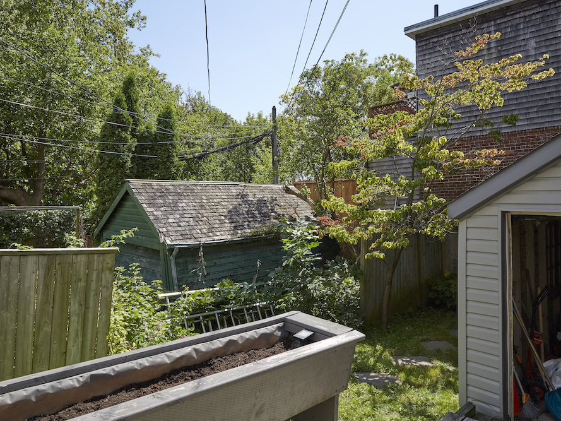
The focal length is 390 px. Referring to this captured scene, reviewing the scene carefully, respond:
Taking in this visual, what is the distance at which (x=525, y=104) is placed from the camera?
33.3ft

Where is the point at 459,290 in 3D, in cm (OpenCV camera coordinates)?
(185, 82, 400)

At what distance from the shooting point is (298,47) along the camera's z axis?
896cm

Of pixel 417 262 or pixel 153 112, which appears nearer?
pixel 417 262

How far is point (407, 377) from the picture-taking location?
17.3ft

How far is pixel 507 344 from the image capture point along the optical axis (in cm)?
367

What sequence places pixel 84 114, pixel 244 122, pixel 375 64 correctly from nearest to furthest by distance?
pixel 375 64
pixel 84 114
pixel 244 122

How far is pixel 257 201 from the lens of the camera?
11909 mm

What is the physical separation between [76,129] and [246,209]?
13.5 m

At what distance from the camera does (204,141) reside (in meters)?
30.2

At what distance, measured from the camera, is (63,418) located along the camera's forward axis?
94.7 inches

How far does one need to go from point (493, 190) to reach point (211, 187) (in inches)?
351

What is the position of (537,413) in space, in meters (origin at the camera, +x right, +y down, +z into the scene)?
(2.65, 2.09, 3.99)

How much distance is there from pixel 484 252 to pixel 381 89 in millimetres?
14616

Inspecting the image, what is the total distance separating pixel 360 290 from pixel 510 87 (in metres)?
4.82

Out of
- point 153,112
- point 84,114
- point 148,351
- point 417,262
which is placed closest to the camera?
point 148,351

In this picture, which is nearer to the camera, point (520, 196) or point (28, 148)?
point (520, 196)

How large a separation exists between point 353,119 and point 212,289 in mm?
7024

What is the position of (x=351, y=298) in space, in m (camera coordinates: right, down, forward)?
(1.33, 1.64, 7.27)

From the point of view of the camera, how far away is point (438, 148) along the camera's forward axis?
689 cm

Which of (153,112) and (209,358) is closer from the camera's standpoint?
(209,358)

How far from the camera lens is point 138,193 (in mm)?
9728

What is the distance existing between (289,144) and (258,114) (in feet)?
115
